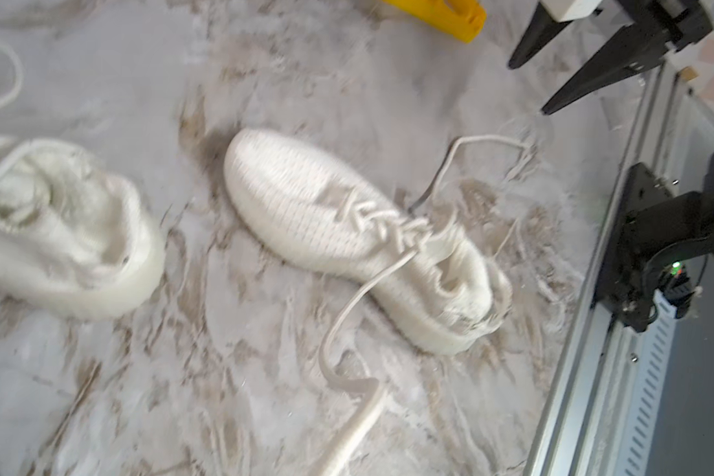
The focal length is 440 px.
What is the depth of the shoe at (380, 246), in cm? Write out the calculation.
Physical size: about 22.8 cm
Endpoints: (229, 147), (500, 325)
Size in the image = sqrt((500 - 229)^2 + (325 - 147)^2) = 324 px
Depth = focal length * physical size / size in the image = 440 * 22.8 / 324 = 31.0 cm
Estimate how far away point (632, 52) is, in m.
0.30
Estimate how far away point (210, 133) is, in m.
0.33
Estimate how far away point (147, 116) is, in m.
0.32
